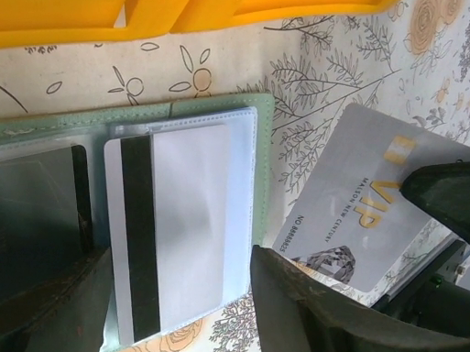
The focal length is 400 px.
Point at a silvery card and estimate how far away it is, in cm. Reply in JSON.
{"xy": [353, 225], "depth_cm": 18.0}
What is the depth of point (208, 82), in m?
0.161
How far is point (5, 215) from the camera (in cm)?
12.1
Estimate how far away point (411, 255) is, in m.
0.383
